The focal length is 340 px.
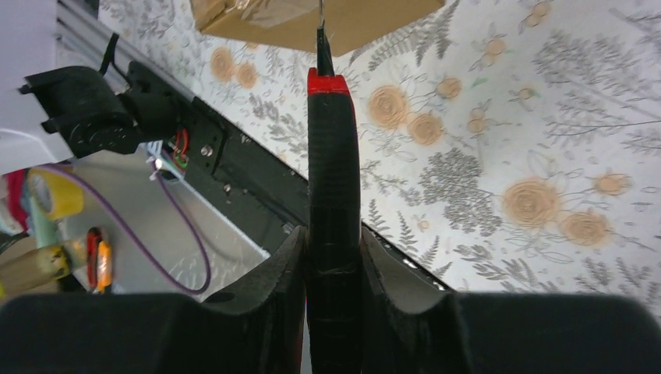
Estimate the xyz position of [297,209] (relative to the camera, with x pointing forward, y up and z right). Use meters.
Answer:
(0.399, -0.022, -0.043)

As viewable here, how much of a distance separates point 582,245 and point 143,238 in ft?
2.037

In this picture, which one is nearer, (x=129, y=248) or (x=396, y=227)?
(x=396, y=227)

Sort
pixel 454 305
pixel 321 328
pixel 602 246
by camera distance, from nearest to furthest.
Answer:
pixel 454 305, pixel 321 328, pixel 602 246

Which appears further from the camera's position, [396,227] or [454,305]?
[396,227]

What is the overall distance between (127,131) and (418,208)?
0.327m

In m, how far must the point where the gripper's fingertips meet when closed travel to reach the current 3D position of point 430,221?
0.196

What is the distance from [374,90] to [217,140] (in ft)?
0.713

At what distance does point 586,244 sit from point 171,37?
0.504m

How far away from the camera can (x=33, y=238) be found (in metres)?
0.803

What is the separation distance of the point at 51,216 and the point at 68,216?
0.067 meters

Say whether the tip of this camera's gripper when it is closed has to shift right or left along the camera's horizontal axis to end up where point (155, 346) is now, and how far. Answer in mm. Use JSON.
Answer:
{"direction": "left", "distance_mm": 16}

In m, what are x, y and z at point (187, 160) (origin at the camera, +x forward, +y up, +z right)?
(0.469, 0.043, -0.204)

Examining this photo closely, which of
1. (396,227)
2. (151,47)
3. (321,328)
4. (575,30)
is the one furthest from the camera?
(151,47)

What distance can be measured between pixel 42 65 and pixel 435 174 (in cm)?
69.2

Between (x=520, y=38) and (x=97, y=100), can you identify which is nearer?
(x=520, y=38)

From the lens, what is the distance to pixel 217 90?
0.415m

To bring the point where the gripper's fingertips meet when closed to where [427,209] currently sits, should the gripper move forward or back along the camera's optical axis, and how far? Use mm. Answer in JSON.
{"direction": "forward", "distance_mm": 170}

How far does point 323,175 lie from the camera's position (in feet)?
0.345

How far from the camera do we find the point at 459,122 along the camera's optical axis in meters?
0.287

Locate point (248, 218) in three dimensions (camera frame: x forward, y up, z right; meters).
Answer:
(0.438, -0.036, -0.111)

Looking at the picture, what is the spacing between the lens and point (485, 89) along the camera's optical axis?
0.889ft

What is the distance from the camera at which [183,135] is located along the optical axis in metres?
0.451

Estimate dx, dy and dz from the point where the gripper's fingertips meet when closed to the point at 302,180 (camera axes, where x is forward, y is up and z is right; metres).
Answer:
(0.235, 0.030, -0.034)

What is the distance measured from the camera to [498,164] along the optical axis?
0.919 feet

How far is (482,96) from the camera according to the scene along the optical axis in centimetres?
27.3

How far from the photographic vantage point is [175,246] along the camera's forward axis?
0.539 metres
